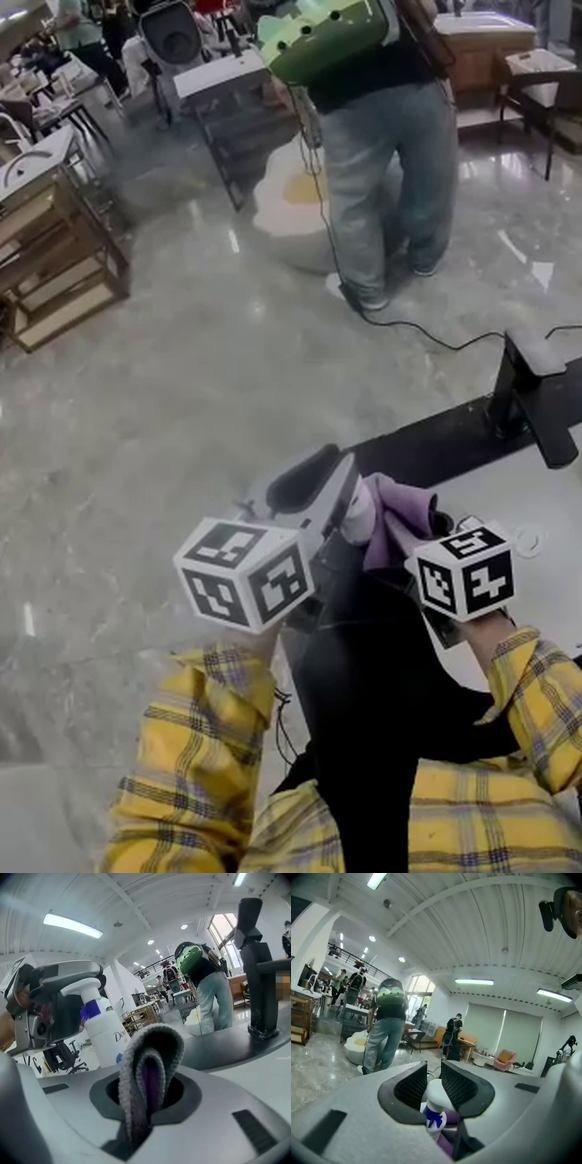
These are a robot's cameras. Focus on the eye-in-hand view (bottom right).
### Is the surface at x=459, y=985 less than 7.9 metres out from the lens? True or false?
true

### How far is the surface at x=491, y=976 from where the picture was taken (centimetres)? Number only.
230.4

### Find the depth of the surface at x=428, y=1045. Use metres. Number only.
3.124

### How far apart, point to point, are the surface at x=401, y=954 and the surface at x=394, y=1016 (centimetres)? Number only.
221.9

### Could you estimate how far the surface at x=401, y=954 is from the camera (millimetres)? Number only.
2060

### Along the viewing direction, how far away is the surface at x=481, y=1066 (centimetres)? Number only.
293.9

